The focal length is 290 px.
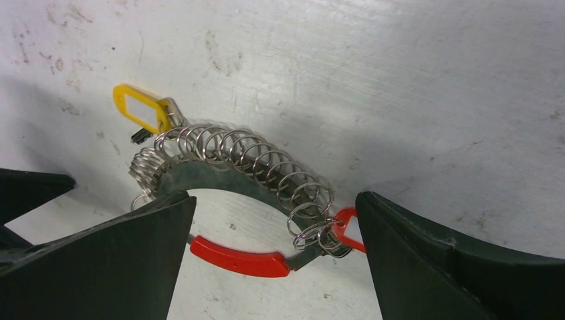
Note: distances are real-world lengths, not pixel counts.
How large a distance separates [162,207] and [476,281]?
103 millimetres

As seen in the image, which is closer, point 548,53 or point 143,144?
point 548,53

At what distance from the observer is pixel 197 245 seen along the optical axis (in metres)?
0.215

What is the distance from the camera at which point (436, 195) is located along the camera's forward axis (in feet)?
0.440

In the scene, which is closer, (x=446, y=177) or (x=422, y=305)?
(x=422, y=305)

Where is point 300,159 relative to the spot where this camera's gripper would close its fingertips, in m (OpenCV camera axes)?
(0.014, -0.018, 0.007)

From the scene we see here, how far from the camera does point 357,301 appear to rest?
179mm

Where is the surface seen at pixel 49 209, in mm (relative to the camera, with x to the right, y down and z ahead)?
(-244, 53, 302)

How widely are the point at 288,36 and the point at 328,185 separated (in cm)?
7.7

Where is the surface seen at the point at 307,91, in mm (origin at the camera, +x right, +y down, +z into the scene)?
(13, -33, 139)

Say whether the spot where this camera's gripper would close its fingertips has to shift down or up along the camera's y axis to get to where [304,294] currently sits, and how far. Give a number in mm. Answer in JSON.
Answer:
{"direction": "down", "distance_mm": 73}

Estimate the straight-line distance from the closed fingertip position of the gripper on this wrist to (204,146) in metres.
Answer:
0.057

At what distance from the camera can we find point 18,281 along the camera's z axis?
0.166 feet

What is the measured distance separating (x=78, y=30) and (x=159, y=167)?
10.1cm

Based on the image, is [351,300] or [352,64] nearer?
[352,64]

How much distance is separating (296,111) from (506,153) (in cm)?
9.1

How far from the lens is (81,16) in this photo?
0.178 m

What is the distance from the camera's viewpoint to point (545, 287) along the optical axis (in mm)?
49

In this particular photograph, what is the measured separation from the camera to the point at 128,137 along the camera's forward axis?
0.205 metres

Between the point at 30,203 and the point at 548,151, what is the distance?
13.66 inches

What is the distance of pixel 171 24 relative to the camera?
15.5 cm

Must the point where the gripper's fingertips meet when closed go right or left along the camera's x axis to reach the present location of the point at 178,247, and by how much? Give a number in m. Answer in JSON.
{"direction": "left", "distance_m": 0.043}

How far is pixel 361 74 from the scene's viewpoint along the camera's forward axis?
0.416 ft

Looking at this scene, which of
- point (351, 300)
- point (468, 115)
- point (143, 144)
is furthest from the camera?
point (143, 144)

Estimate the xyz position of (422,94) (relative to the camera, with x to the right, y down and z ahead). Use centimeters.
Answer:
(5.9, -2.7, 12.0)

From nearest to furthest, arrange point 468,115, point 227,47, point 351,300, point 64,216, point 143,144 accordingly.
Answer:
point 468,115, point 227,47, point 351,300, point 143,144, point 64,216

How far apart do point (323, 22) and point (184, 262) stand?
0.209 meters
